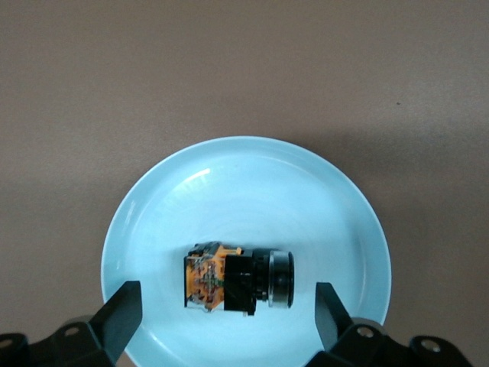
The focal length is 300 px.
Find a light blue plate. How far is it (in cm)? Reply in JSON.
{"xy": [247, 191], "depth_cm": 19.4}
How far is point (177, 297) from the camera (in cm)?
20.5
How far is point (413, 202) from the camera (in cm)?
20.1
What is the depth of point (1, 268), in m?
0.214
